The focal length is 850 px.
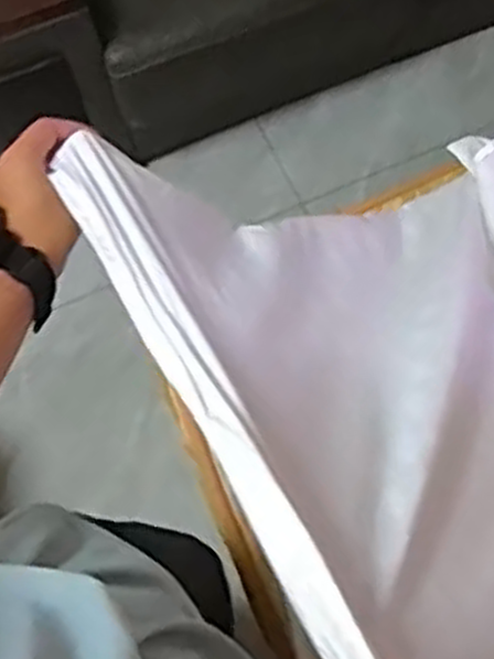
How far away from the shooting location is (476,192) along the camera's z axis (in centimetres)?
101.9

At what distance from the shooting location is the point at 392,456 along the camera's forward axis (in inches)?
23.97

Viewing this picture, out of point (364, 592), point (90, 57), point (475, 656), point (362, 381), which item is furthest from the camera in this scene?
point (90, 57)

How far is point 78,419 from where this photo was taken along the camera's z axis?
5.230 feet

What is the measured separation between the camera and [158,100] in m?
1.45

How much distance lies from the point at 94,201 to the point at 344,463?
9.76 inches

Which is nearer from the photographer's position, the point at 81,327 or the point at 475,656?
the point at 475,656

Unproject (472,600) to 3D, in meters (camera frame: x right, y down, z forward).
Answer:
(0.148, 0.175, 0.589)

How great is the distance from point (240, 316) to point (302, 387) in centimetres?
6.6

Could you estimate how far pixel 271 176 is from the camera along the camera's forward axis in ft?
5.51

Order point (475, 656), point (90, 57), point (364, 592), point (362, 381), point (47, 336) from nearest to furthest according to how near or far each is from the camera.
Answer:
point (364, 592)
point (475, 656)
point (362, 381)
point (90, 57)
point (47, 336)

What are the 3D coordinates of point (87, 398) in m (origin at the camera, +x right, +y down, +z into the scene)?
(-0.289, 0.120, 1.599)

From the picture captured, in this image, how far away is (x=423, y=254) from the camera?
917 millimetres

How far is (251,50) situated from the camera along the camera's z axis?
144.6cm

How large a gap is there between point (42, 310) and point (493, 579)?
0.37 m

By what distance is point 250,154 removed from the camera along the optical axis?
168.7 cm

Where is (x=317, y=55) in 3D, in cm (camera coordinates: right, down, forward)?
(13.5, -53.0, 159.6)

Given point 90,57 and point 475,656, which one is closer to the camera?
point 475,656

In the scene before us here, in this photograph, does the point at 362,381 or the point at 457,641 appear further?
the point at 362,381

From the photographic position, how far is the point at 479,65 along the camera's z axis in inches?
67.73

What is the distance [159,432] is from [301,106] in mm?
704

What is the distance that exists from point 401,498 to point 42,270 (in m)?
0.28

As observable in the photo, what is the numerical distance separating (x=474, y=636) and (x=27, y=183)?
16.55 inches
